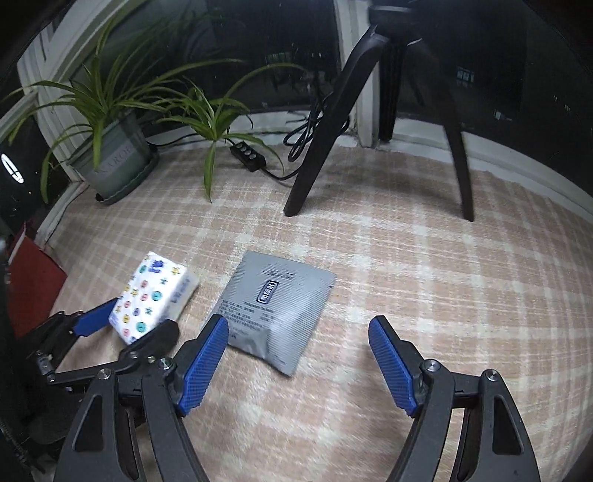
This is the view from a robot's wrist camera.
How much is the distance from the grey pouch at pixel 274,308 to the spot at pixel 170,300 in inches? Number only.
2.8

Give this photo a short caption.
Robot grippers near a small grey packet

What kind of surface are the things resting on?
They are on a surface covered with a checked cloth, next to dark windows.

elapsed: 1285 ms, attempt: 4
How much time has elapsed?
1285 ms

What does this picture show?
Black robot grippers with blue pads reach over a cloth-covered surface holding a grey packet and a small patterned packet, with a potted plant and black stand legs behind.

